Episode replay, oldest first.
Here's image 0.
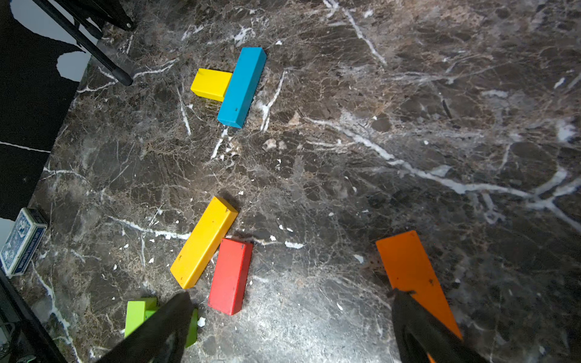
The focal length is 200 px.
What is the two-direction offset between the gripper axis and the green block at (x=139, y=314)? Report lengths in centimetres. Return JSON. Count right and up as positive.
{"right_cm": -16.5, "up_cm": -12.9}
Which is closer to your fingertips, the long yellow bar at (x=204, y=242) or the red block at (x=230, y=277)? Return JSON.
{"result": "red block"}
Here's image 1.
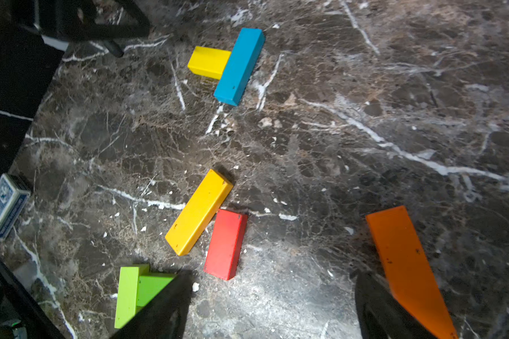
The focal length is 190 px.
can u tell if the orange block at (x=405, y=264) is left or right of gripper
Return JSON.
{"result": "right"}
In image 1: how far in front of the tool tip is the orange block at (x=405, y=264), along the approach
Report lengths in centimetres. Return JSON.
{"result_cm": 3.9}
